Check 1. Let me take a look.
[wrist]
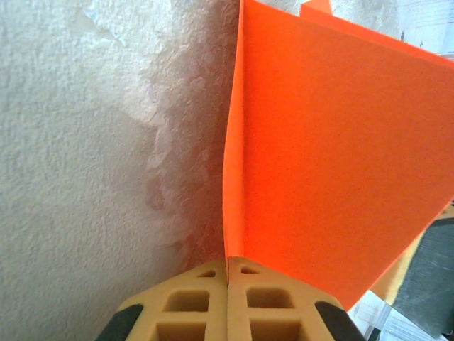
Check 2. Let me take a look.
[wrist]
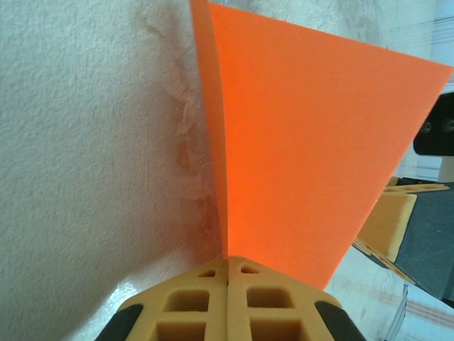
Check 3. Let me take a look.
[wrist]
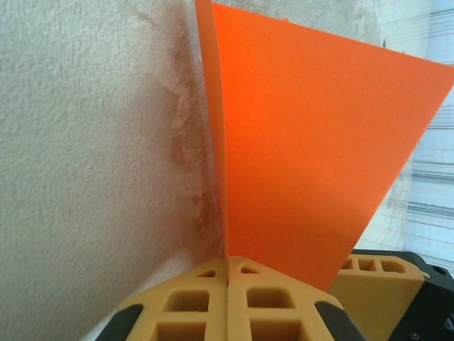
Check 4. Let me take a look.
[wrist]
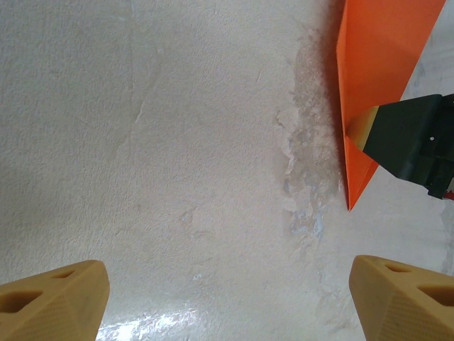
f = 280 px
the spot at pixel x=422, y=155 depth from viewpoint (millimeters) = 188
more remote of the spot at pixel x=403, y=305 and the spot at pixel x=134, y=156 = spot at pixel x=134, y=156
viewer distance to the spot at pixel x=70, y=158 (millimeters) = 116
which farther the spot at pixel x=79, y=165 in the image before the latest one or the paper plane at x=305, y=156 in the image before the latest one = paper plane at x=305, y=156 in the image before the latest one
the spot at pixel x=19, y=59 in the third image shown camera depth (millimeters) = 63
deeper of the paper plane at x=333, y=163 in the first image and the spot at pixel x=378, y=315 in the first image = spot at pixel x=378, y=315 in the first image
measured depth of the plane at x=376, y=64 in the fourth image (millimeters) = 240
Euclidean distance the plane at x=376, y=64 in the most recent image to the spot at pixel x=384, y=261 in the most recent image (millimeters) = 214
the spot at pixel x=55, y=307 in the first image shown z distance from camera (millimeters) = 67
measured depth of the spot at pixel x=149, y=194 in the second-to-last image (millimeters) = 94
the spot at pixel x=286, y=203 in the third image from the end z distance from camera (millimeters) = 118
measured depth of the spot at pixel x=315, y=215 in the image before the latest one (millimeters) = 113
